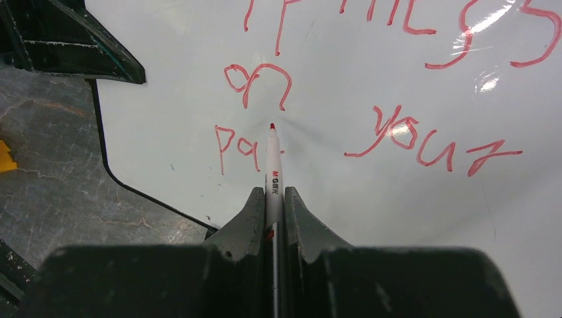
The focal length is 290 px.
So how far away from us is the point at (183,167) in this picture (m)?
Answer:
0.259 m
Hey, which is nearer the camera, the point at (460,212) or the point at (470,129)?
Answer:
The point at (470,129)
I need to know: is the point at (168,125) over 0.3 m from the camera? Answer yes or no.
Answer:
No
